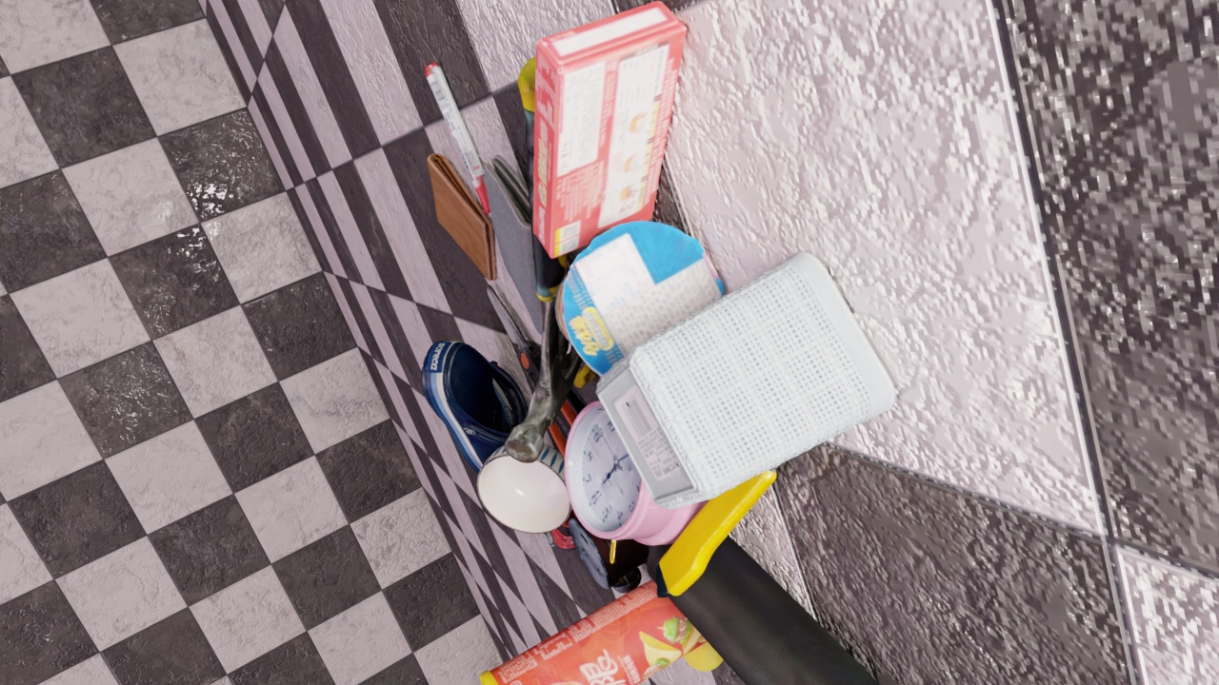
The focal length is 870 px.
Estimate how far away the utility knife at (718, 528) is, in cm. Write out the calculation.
Edge pixels: (764, 471), (665, 595)
Physical size across the line of sight ≈ 10.7 cm
Size in pixels = √((764 − 665)² + (595 − 471)²) = 159 px
Distance from the camera = focal length × physical size ÷ size in pixels = 870 × 10.7 ÷ 159 = 58.5 cm
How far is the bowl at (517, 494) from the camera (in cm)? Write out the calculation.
Edge pixels: (476, 488), (567, 488)
Physical size across the line of sight ≈ 10.7 cm
Size in pixels = 567 − 476 = 91 px
Distance from the camera = focal length × physical size ÷ size in pixels = 870 × 10.7 ÷ 91 = 102.3 cm
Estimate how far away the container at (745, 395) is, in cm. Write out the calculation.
Edge pixels: (630, 458), (860, 326)
Physical size across the line of sight ≈ 13.5 cm
Size in pixels = √((860 − 630)² + (458 − 326)²) = 265 px
Distance from the camera = focal length × physical size ÷ size in pixels = 870 × 13.5 ÷ 265 = 44.3 cm
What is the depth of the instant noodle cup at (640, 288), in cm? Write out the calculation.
Edge pixels: (562, 330), (698, 240)
Physical size across the line of sight ≈ 10.4 cm
Size in pixels = √((698 − 562)² + (330 − 240)²) = 163 px
Distance from the camera = focal length × physical size ÷ size in pixels = 870 × 10.4 ÷ 163 = 55.5 cm
